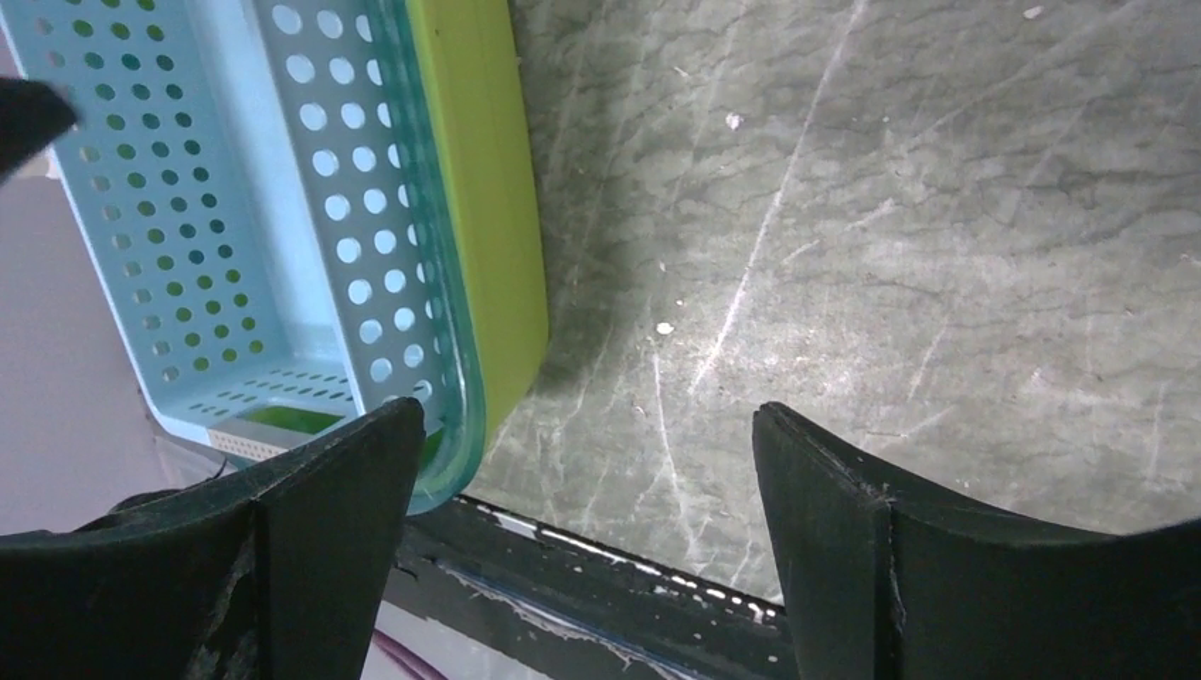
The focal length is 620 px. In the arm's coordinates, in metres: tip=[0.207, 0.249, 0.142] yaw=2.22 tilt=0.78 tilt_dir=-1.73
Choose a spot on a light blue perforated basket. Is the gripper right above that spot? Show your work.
Light blue perforated basket: pixel (240, 159)
Where the gripper would land: (778, 295)
Gap right in the image ≈ -0.309 m
Gap up in the image ≈ 0.046 m
Image right, in the arm's axes = (cos(yaw), sin(yaw)) = (cos(2.22), sin(2.22)) = (-0.605, 0.797)
Image up, in the arm's axes = (-sin(yaw), cos(yaw)) = (-0.797, -0.605)
Move = gap right × image right + gap up × image up = -0.309 × (-0.605, 0.797) + 0.046 × (-0.797, -0.605) = (0.150, -0.274) m
New position = tip + move = (0.207, 0.249) + (0.150, -0.274) = (0.357, -0.025) m
Distance to move = √(0.150² + (-0.274)²) = 0.312 m
Lined up (within 0.02 m)? 0.312 ≥ 0.02, so no
